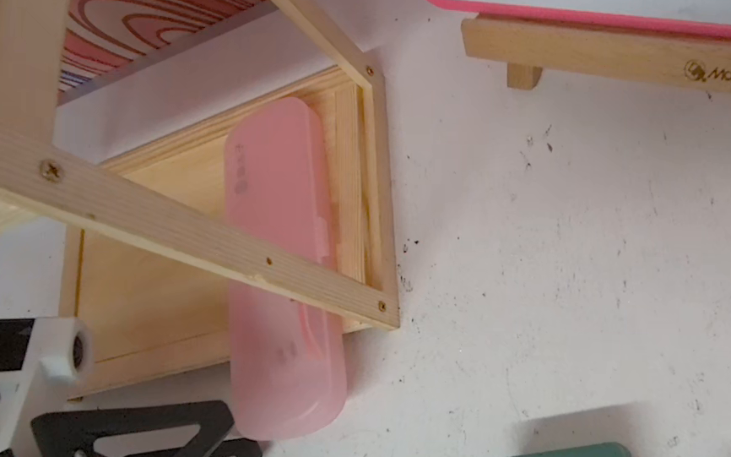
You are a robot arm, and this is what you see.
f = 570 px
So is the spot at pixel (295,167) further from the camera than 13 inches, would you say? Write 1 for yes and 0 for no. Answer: 1
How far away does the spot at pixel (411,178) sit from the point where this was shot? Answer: 0.403 metres.
